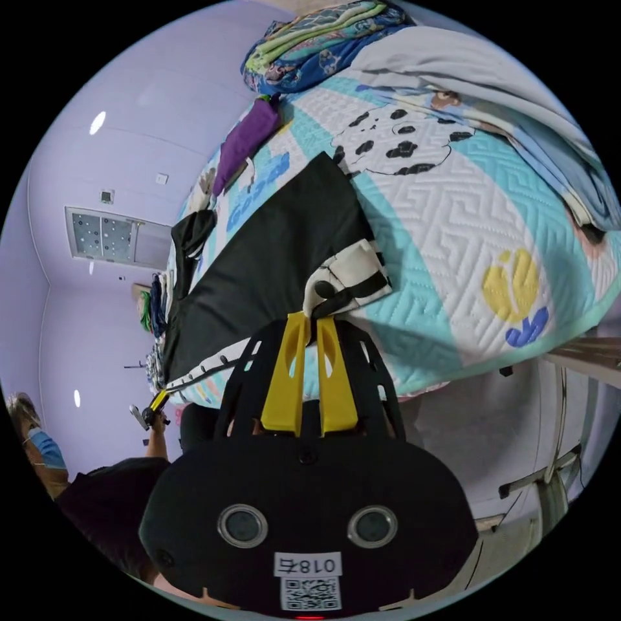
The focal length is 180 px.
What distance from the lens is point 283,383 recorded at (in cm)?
7.4

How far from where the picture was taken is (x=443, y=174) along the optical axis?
0.309 feet

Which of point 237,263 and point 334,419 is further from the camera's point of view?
point 237,263

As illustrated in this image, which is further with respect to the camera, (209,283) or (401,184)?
(209,283)

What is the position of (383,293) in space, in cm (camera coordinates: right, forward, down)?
(5.0, 12.0, -1.6)

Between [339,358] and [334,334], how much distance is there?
0.019m

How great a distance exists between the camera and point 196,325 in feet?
1.356

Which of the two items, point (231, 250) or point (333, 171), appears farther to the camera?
point (231, 250)

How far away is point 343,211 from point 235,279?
207 millimetres

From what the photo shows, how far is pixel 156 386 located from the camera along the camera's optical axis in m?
0.628

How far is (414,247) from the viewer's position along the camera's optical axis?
0.111 meters

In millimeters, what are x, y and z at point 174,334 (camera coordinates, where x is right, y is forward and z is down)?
(-504, 560, 65)

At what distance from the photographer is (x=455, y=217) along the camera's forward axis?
0.091m

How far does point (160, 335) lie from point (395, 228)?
1.165 meters

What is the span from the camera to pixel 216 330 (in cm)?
32.3

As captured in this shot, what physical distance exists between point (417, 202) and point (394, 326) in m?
0.097

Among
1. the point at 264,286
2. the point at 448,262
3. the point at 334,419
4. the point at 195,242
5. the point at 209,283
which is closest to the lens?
the point at 334,419

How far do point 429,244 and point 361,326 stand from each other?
0.258 feet

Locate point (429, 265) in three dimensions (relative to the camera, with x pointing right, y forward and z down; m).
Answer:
(0.080, 0.105, -0.034)

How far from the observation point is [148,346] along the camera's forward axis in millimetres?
1893

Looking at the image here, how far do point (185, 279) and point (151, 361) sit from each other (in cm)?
53.6

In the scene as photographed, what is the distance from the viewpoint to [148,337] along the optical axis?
6.350 ft

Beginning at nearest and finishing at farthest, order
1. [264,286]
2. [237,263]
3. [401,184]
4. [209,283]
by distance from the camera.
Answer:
[401,184]
[264,286]
[237,263]
[209,283]
